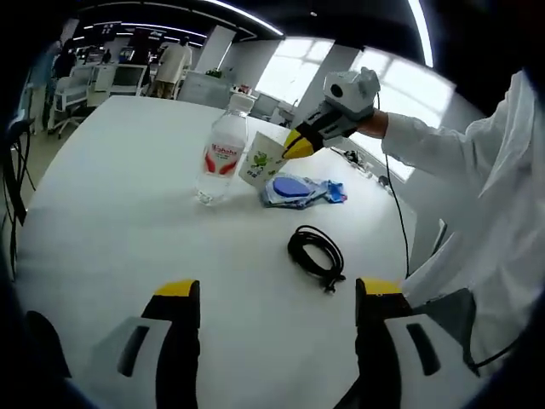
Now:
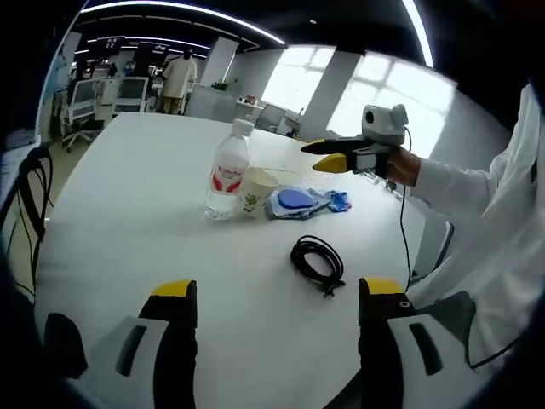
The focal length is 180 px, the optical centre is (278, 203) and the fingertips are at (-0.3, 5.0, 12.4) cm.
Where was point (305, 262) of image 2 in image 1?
[305, 254]
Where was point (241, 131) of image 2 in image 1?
[238, 105]
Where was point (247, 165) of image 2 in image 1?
[243, 145]
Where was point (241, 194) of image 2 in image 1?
[235, 178]
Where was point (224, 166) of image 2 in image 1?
[218, 144]
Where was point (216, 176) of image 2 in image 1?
[209, 156]
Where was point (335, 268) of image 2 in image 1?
[335, 262]
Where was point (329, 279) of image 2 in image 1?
[329, 274]
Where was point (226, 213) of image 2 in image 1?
[219, 198]
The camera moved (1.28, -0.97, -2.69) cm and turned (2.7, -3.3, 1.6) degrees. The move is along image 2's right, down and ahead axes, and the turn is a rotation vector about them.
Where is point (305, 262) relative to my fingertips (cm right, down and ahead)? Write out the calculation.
Match in image 1: (305, 254)
Lens distortion: too large to triangulate
Estimated depth ≈ 28.9 cm
Right of the camera ≈ 4.6 cm
Down from the camera ≈ 10.0 cm
Offset = (right, down, depth) − fingertips = (4.6, 10.0, 28.9) − (-0.3, 5.0, 12.4) = (4.9, 5.0, 16.5) cm
Would closing now pinch that exact spot? no
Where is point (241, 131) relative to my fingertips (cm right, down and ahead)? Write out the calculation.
Match in image 1: (238, 105)
Lens distortion: too large to triangulate
Estimated depth ≈ 24.2 cm
Right of the camera ≈ -5.3 cm
Down from the camera ≈ -10.3 cm
Offset = (right, down, depth) − fingertips = (-5.3, -10.3, 24.2) − (-0.3, 5.0, 12.4) = (-5.0, -15.3, 11.8) cm
Would closing now pinch that exact spot? no
